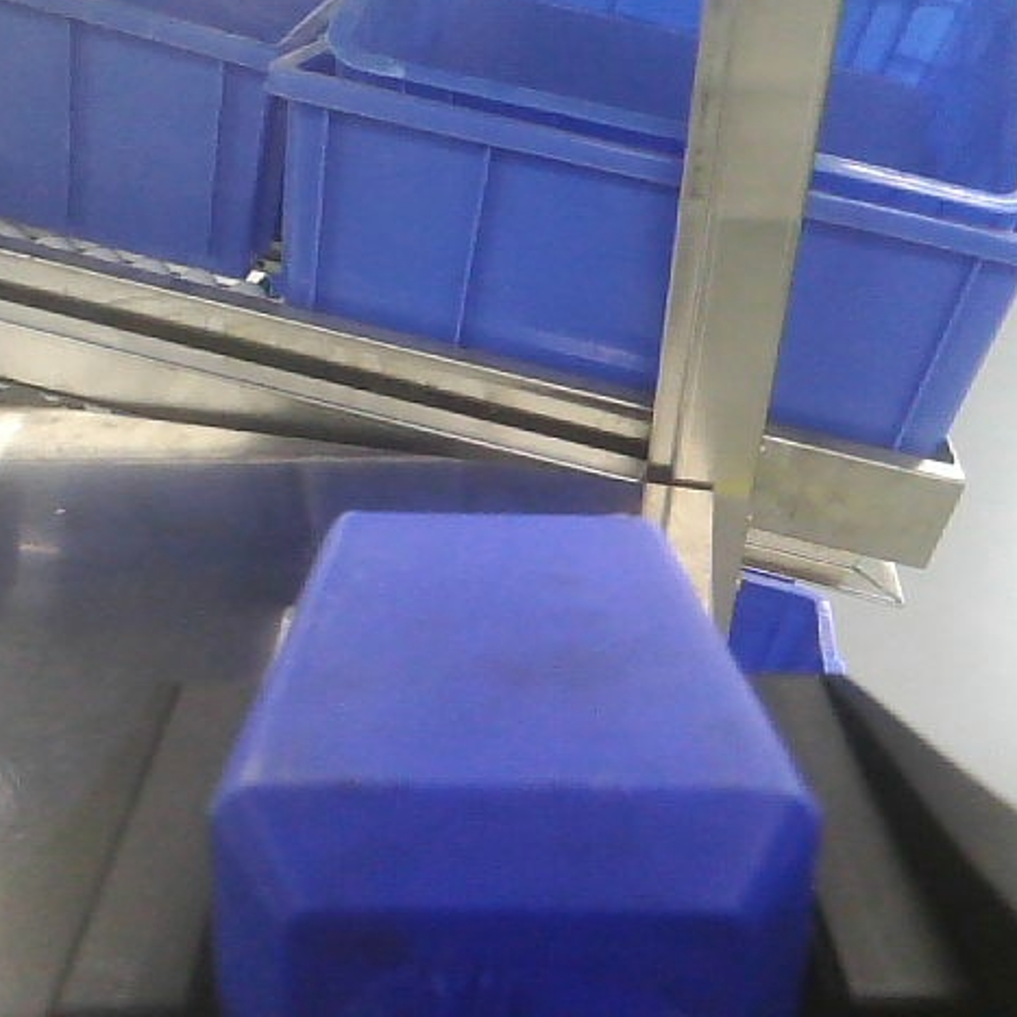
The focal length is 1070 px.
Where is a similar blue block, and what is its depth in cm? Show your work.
Position in the image: (512, 793)
Edge pixels: (229, 765), (791, 765)
Size in the image = 791 - 229 = 562 px
True size ≈ 4.0 cm
Distance = focal length * true size / size in the image = 1070 * 4.0 / 562 = 7.6 cm
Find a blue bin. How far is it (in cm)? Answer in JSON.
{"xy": [81, 103], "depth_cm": 71.3}
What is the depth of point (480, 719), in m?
0.082
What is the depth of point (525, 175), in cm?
63.9
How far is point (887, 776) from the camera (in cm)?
9.3
